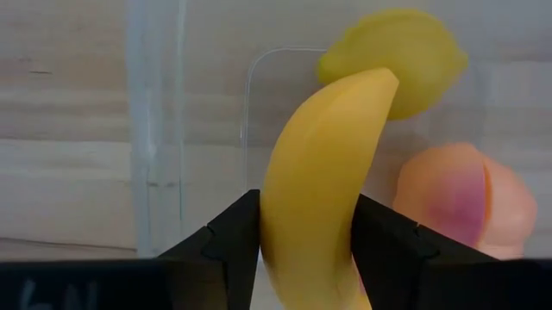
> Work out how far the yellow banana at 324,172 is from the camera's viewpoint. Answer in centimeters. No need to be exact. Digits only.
8
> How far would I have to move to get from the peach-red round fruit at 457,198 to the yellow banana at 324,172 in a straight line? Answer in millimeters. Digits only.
60
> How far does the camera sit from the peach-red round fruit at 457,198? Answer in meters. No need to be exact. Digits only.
0.11
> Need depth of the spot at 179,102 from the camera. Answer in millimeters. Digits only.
131
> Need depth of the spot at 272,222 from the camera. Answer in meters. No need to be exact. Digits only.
0.09
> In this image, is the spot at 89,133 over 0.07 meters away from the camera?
yes
